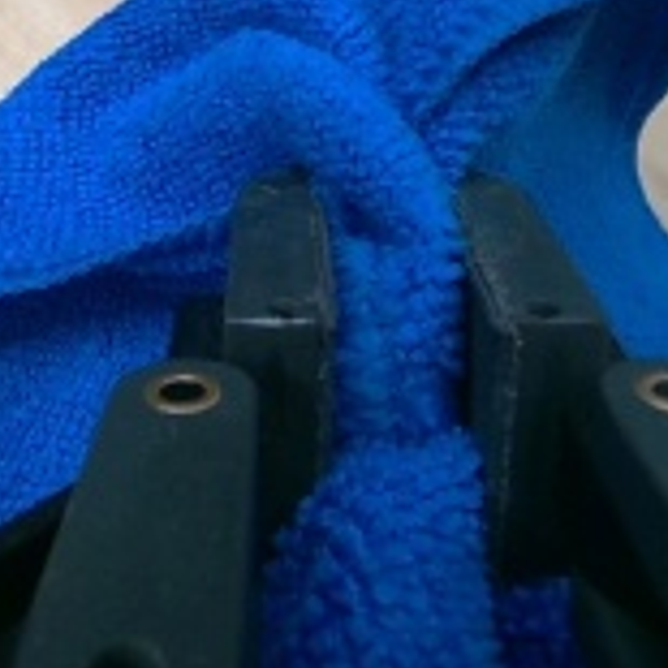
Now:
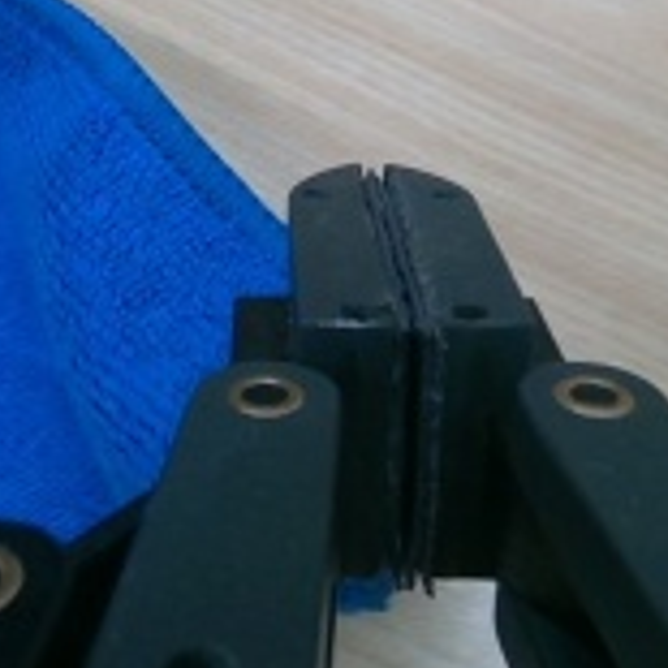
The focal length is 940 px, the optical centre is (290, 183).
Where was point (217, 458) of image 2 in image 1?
on the gripper
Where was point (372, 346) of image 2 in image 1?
on the gripper
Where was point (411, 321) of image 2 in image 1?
on the gripper
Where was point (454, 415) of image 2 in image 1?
on the gripper
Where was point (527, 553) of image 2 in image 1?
on the gripper
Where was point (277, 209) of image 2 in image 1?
hidden
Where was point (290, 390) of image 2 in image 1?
on the gripper
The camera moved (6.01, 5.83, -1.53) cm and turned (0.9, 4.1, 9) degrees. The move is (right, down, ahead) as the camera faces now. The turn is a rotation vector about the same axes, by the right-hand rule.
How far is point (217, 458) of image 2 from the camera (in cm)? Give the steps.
Same point in image 1: it moves with the camera, so can't triangulate
Depth by eye ≈ 6.3 cm
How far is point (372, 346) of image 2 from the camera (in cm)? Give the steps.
Same point in image 1: it moves with the camera, so can't triangulate
Depth by eye ≈ 7.8 cm
